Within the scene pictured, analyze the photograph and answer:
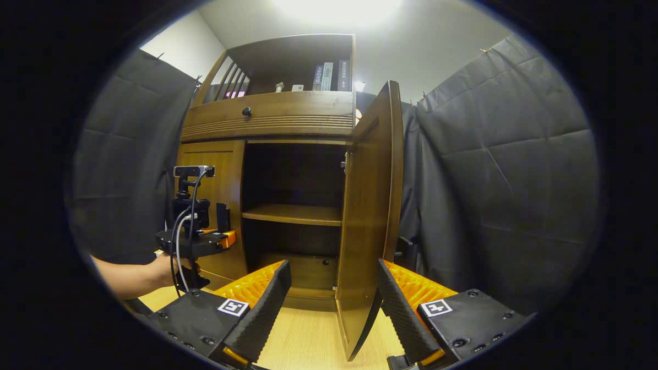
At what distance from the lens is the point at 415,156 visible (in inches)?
47.22

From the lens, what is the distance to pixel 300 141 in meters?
0.422

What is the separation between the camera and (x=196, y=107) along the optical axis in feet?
1.395

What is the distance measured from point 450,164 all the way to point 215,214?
1.064 metres

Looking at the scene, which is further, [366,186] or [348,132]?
[348,132]

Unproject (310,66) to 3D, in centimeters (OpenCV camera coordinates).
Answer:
(-9.9, -67.6, 70.4)

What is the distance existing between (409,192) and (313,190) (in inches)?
30.39

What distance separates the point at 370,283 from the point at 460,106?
1.040 meters

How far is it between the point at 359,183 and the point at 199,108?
0.594 m

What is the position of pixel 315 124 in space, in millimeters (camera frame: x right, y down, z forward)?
(-35, -171, 415)

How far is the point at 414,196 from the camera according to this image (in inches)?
44.87

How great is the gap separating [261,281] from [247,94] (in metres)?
1.056

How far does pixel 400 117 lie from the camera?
129 mm

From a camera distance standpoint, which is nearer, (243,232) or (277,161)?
(243,232)

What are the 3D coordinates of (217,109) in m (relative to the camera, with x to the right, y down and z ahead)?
(-0.348, -0.266, 0.425)

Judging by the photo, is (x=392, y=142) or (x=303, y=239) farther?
(x=303, y=239)

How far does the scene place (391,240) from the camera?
0.132 m

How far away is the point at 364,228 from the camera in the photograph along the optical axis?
0.694 ft

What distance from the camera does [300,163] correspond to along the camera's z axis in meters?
0.777

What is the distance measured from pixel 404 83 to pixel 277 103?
1.457m

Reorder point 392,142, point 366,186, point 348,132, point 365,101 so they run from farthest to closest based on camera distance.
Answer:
point 365,101 > point 348,132 > point 366,186 > point 392,142

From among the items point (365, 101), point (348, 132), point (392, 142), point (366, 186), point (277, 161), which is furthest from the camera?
point (365, 101)

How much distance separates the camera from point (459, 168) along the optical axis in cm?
71.2
